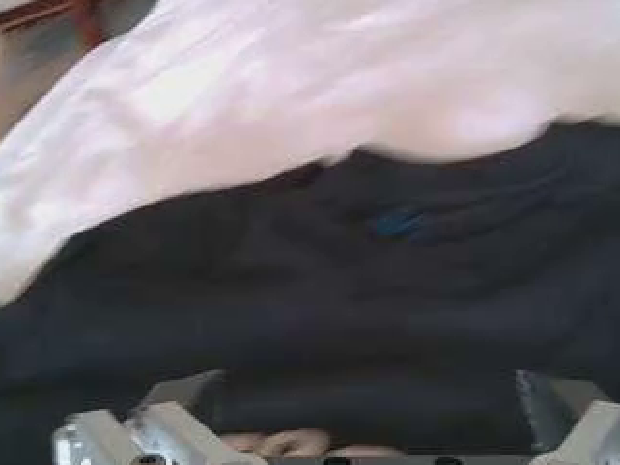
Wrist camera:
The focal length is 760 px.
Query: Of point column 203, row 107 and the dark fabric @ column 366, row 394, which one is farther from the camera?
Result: Of the pair the dark fabric @ column 366, row 394 and point column 203, row 107, the one farther out is point column 203, row 107.
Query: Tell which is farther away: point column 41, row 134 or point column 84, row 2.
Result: Ranking point column 41, row 134 and point column 84, row 2 by depth, the farther comes out as point column 84, row 2.
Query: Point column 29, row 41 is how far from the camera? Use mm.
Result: The depth of point column 29, row 41 is 3840 millimetres.
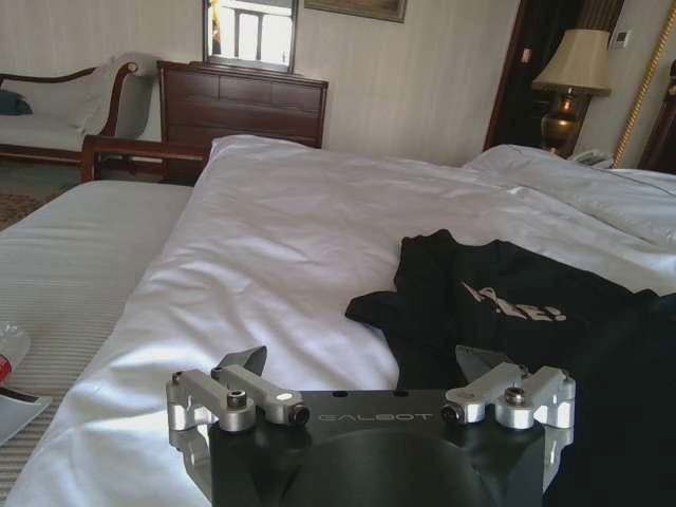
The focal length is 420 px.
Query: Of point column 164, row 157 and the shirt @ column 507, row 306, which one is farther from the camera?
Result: Of the pair the shirt @ column 507, row 306 and point column 164, row 157, the one farther out is point column 164, row 157.
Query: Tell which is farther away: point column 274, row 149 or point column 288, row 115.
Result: Ranking point column 274, row 149 and point column 288, row 115 by depth, the farther comes out as point column 288, row 115.
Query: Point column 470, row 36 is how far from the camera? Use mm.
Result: The depth of point column 470, row 36 is 3454 millimetres.
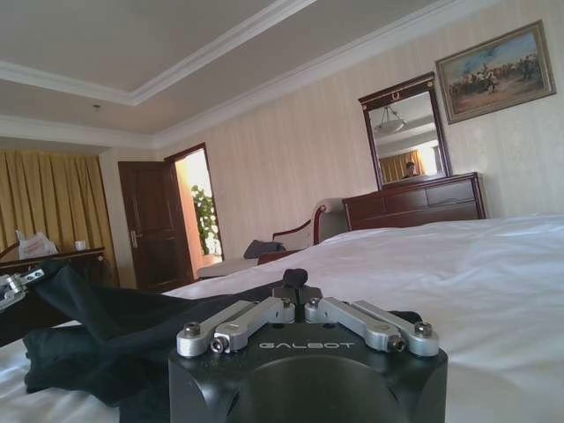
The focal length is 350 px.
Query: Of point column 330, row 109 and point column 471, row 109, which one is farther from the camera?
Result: Of the pair point column 471, row 109 and point column 330, row 109, the one farther out is point column 330, row 109.
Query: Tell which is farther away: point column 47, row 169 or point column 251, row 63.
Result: Ranking point column 47, row 169 and point column 251, row 63 by depth, the farther comes out as point column 47, row 169.
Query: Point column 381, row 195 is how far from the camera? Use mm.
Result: The depth of point column 381, row 195 is 3123 millimetres.
